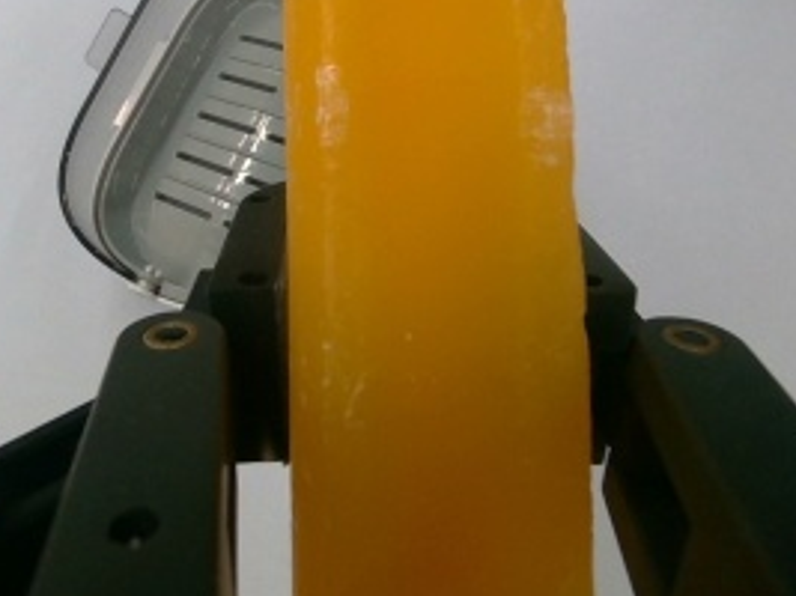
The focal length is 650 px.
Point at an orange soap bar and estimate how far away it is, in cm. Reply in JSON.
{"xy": [436, 275], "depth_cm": 7.4}
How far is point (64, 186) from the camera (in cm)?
19.6
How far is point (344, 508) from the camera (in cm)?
7.2
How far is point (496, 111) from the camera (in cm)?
7.6
